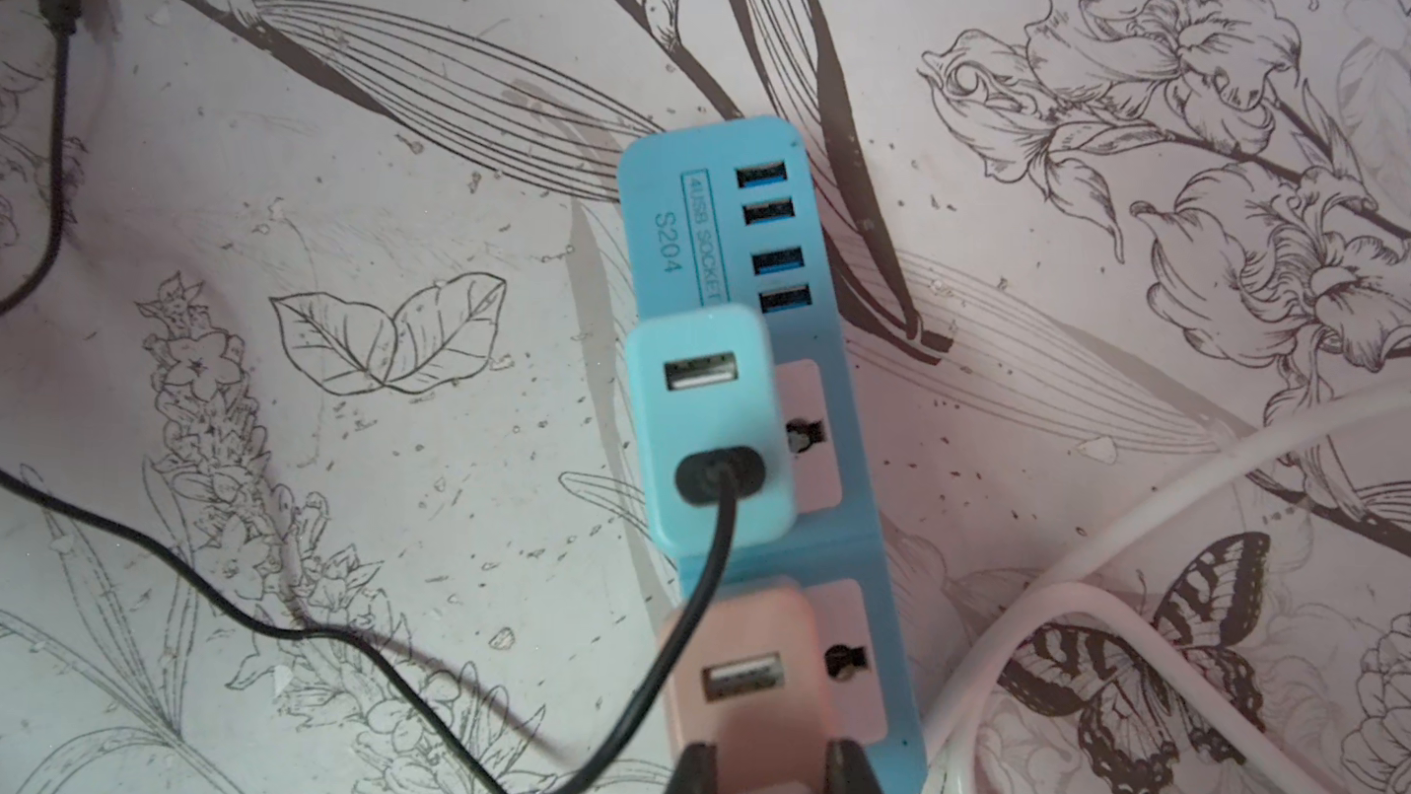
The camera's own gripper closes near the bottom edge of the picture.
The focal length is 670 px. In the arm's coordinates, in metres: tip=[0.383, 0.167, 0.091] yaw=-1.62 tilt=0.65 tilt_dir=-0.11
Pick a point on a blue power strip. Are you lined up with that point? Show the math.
Blue power strip: pixel (718, 187)
Spot straight below the gripper: (774, 784)
Error right in the image ≈ -0.013 m
Error up in the image ≈ 0.113 m
Image right, in the arm's axes = (cos(yaw), sin(yaw)) = (cos(-1.62), sin(-1.62)) = (-0.049, -0.999)
Image up, in the arm's axes = (-sin(yaw), cos(yaw)) = (0.999, -0.049)
Move = error right × image right + error up × image up = -0.013 × (-0.049, -0.999) + 0.113 × (0.999, -0.049) = (0.114, 0.007) m
Goal = tip + move = (0.383, 0.167) + (0.114, 0.007) = (0.497, 0.174) m
Distance to move = √(0.114² + 0.007²) = 0.114 m
Lined up (within 0.02 m)? 0.114 ≥ 0.02, so no
